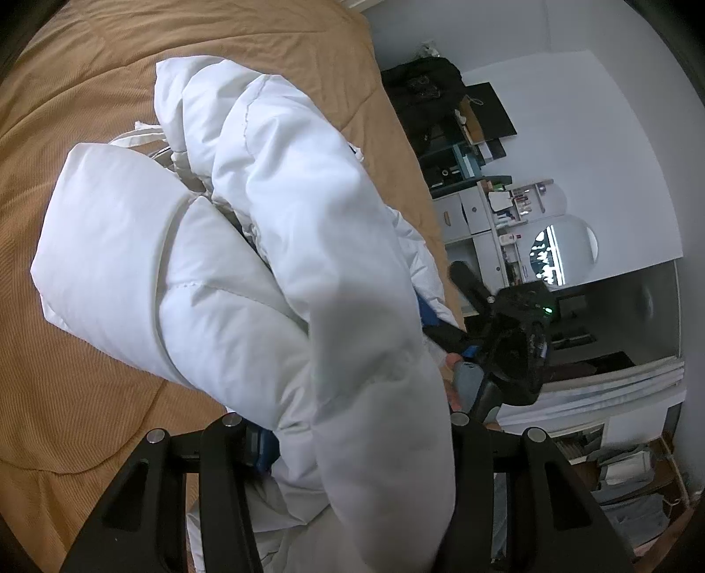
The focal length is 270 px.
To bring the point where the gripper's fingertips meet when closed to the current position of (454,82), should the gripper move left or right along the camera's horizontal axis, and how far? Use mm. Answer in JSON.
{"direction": "right", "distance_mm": 623}

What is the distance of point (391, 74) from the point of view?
1.232 metres

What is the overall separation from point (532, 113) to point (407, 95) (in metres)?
1.024

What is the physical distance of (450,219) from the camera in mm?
1558

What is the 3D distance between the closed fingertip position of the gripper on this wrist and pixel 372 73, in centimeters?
123.2

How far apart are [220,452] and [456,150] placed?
178.0 centimetres

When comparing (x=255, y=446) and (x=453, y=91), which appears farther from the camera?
(x=453, y=91)

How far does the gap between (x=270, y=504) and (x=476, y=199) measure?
5.618 ft

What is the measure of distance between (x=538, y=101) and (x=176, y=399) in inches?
95.97

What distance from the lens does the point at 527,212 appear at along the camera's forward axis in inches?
57.09

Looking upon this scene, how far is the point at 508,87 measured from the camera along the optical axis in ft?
4.400

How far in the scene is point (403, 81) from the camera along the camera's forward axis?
1229 millimetres

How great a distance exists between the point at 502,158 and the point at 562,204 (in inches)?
21.05

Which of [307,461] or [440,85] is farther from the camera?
[440,85]

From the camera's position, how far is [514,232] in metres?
1.512

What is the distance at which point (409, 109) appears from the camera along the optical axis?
1266 millimetres

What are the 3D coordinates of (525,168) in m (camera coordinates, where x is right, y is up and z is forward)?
(1.236, 0.875, 1.432)

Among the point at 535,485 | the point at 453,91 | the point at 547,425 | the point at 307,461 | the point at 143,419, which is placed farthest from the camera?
the point at 547,425

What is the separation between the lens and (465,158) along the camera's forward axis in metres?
1.408

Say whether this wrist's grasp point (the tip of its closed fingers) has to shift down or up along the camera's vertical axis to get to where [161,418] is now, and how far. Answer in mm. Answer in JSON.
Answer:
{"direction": "down", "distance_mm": 68}

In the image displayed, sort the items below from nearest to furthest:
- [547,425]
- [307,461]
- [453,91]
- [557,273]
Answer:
[307,461]
[453,91]
[557,273]
[547,425]

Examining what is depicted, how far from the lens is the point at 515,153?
1.447 m

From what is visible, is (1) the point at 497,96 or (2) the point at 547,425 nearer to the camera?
(1) the point at 497,96

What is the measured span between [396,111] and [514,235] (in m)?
1.059

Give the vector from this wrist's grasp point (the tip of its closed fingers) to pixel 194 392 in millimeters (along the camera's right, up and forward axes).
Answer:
(-137, -54, 74)

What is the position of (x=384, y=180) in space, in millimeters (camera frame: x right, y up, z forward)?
(100, 301, 667)

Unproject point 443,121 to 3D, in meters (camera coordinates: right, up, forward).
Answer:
(0.624, 1.117, 1.413)
